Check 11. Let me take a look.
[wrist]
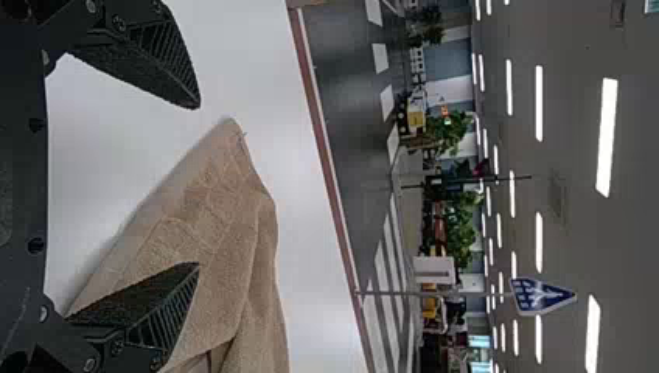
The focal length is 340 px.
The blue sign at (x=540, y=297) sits 2.93 metres from the camera.
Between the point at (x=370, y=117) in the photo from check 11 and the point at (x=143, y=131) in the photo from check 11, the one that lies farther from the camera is the point at (x=370, y=117) in the photo from check 11.
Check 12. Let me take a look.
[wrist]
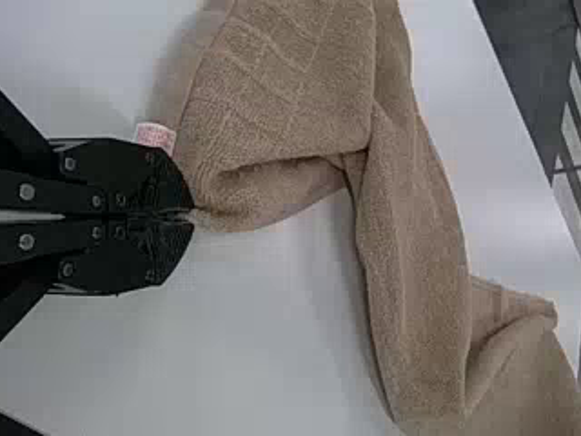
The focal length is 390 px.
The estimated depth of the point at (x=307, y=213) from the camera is 0.25 metres.
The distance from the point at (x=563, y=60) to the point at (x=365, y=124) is 4.63 metres.
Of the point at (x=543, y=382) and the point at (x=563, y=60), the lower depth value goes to the point at (x=543, y=382).
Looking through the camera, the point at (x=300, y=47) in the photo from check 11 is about 2.79 metres away.
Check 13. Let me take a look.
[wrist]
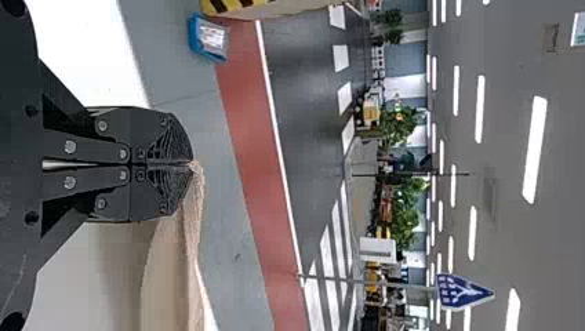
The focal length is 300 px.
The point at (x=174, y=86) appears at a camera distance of 1.70 metres.
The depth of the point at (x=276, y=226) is 3.01 metres.
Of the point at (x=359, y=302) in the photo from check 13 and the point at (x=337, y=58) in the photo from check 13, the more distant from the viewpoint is the point at (x=359, y=302) in the photo from check 13.
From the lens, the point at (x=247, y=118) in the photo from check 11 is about 0.42 metres away.
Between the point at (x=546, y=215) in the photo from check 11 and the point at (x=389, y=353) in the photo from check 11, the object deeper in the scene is the point at (x=546, y=215) in the photo from check 11.
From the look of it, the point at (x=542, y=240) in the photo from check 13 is 3.34 metres from the camera.
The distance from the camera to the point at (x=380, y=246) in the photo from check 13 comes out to 7.49 metres.
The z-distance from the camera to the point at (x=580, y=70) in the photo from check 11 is 4.05 metres.
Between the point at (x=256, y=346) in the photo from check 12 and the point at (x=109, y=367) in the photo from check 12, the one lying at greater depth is the point at (x=256, y=346) in the photo from check 12.
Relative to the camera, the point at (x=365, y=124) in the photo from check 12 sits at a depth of 0.26 metres.
